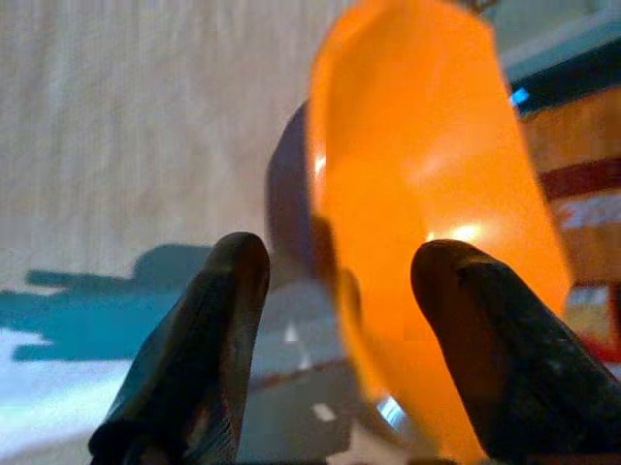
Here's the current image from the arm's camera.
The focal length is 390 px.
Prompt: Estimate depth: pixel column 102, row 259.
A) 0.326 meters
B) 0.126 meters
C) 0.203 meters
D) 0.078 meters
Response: B) 0.126 meters

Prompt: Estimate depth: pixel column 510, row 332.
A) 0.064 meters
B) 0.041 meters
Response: A) 0.064 meters

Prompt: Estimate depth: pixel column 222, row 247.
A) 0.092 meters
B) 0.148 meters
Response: A) 0.092 meters

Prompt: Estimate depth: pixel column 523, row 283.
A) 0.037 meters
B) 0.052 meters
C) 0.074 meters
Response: C) 0.074 meters

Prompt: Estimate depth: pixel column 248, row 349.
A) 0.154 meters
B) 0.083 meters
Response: B) 0.083 meters

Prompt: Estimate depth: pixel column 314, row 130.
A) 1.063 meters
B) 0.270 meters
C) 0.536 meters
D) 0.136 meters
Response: D) 0.136 meters

